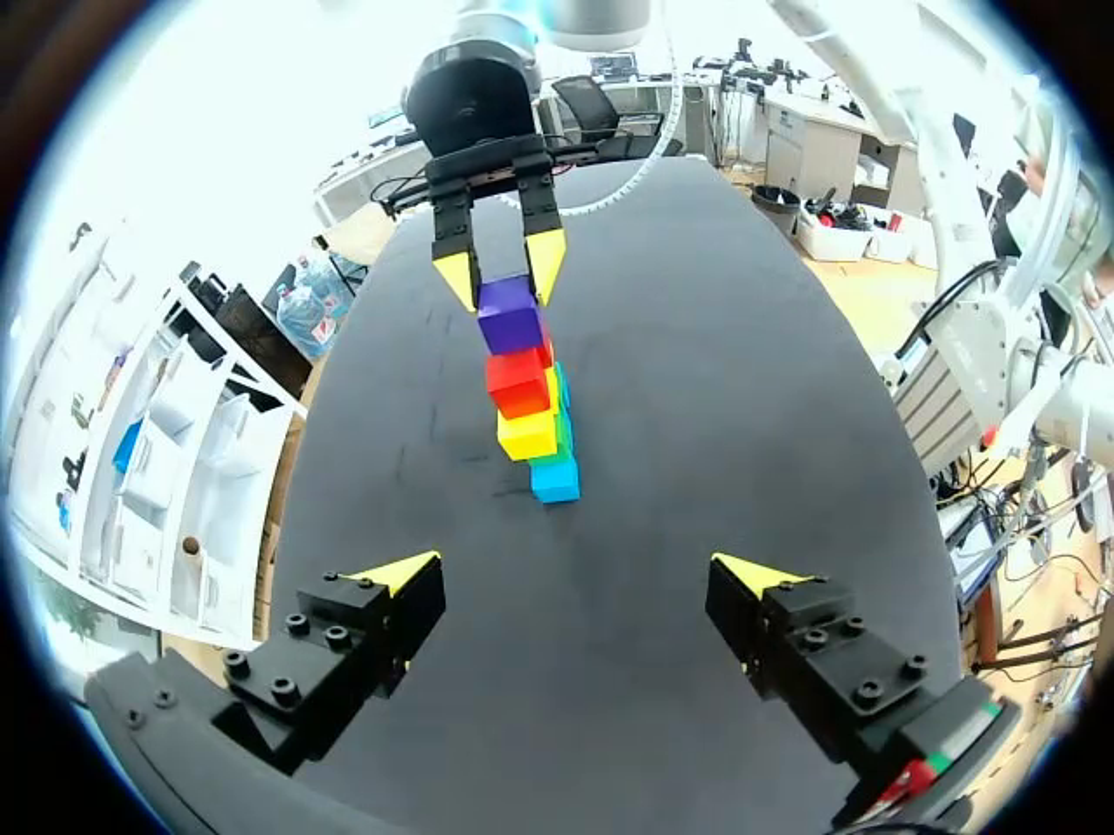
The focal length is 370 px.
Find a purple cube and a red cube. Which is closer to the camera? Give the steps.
Purple cube: at (509, 308), depth ≈ 17.9 cm
Red cube: at (516, 387), depth ≈ 20.1 cm
Compare the depths: 17.9 < 20.1
Closer: purple cube
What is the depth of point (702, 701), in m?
0.187
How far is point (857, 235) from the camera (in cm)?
128.9
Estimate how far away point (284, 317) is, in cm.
148.4
